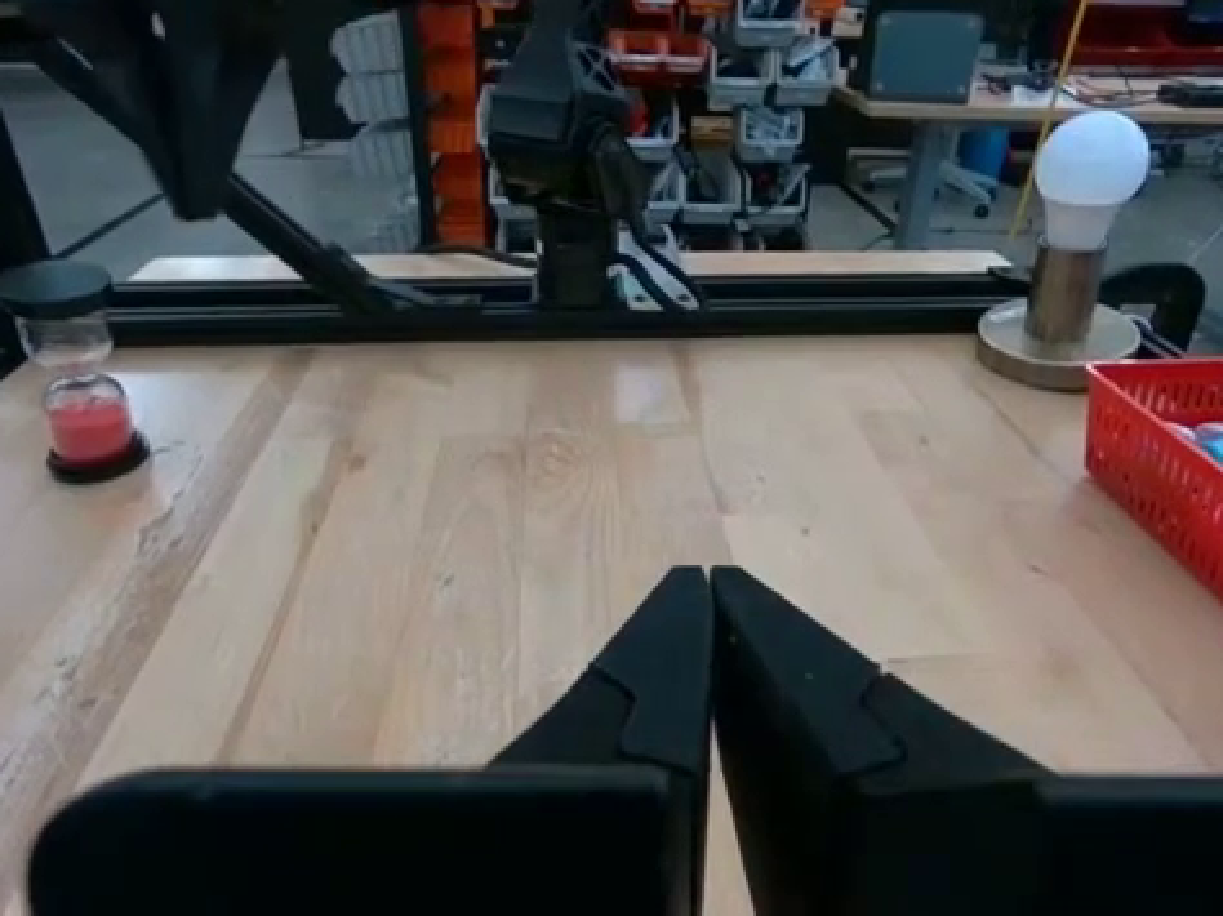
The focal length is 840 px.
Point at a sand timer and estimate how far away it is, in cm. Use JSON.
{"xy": [47, 292], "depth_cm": 36.5}
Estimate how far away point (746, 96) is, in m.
1.987
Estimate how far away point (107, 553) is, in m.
0.367
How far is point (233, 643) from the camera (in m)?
0.322
